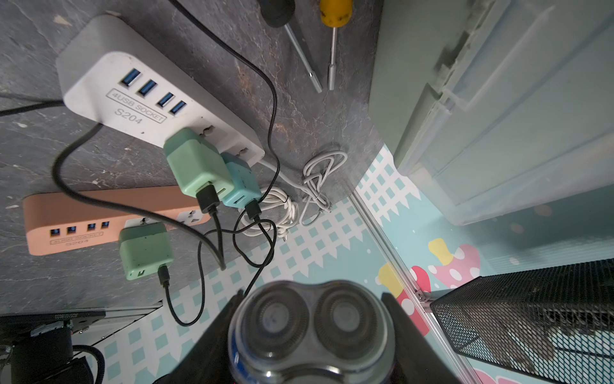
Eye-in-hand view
* **distance from camera to the spot at pixel <192, 119> (centimetres):** 16.5
* **estimated depth of the spot at pixel <421, 308> (centimetres):** 73.0
* **the spot at pixel <235, 26> camera range (centimetres):** 15.7
* **proximity winner the spot at pixel <536, 340> vs the spot at pixel <111, 309>:** spot at pixel <536, 340>
